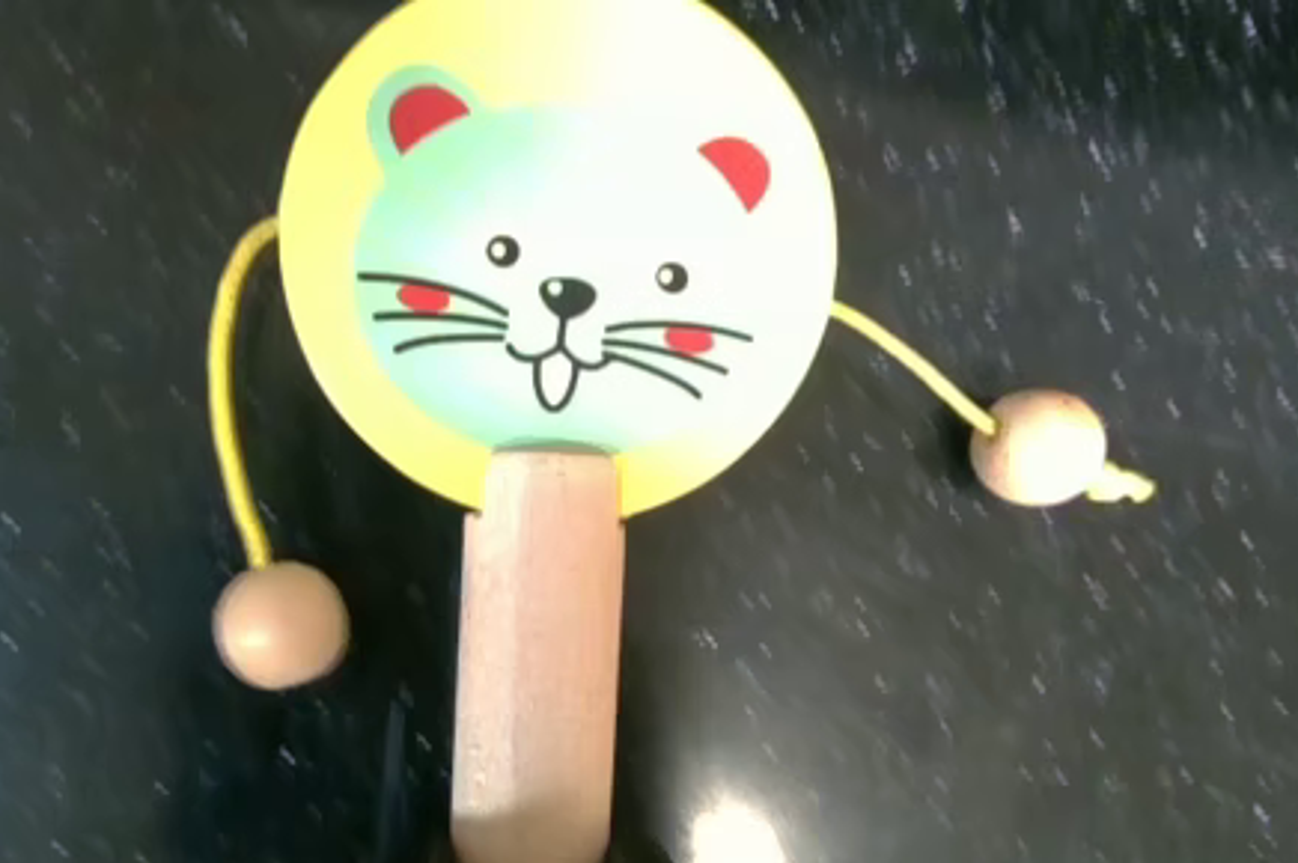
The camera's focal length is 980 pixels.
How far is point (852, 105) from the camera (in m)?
0.100
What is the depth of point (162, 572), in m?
0.095
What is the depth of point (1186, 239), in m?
0.105
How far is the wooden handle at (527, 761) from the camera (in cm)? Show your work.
Actual size ≈ 1.4 cm
Edge pixels: (453, 758), (610, 766)
Size in pixels = √((610 - 453)² + (766 - 758)²) = 157 px
Distance = focal length × actual size / size in pixels = 980 × 1.4 / 157 = 8.7 cm
